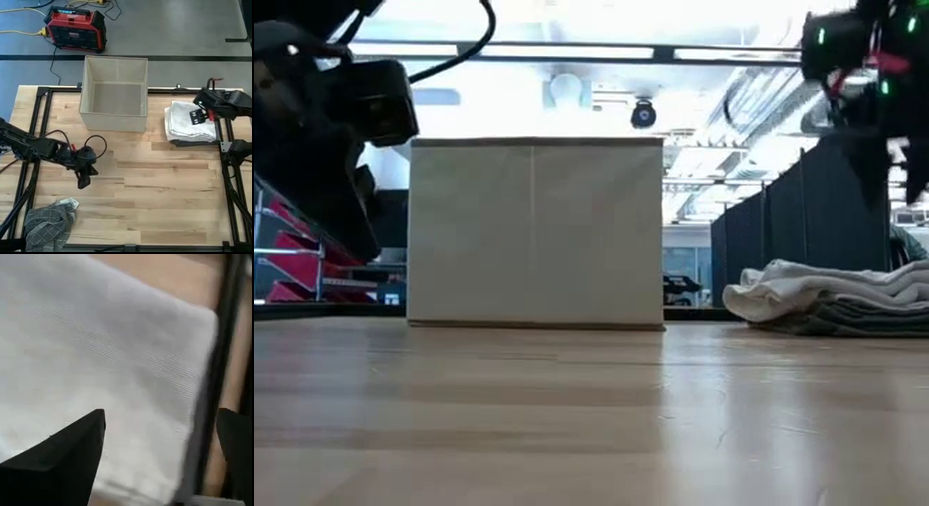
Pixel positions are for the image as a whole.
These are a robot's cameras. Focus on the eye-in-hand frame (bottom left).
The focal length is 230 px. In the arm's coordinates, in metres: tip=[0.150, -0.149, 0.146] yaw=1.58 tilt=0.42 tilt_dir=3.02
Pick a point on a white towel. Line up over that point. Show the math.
White towel: pixel (51, 359)
Going straight down, the gripper lands at: (144, 406)
Offset right in the image: about -0.091 m
Offset up in the image: about 0.045 m
Image right, in the arm's axes = (cos(yaw), sin(yaw)) = (cos(1.58), sin(1.58)) = (-0.009, 1.000)
Image up, in the arm's axes = (-sin(yaw), cos(yaw)) = (-1.000, -0.009)
Move = offset right * image right + offset up * image up = -0.091 * (-0.009, 1.000) + 0.045 * (-1.000, -0.009) = (-0.044, -0.091) m
Target = tip + move = (0.150, -0.149) + (-0.044, -0.091) = (0.106, -0.240) m
Distance to move = sqrt((-0.044)^2 + (-0.091)^2) = 0.101 m
Lined up to begin with (within 0.02 m)? 0.101 >= 0.02, so no
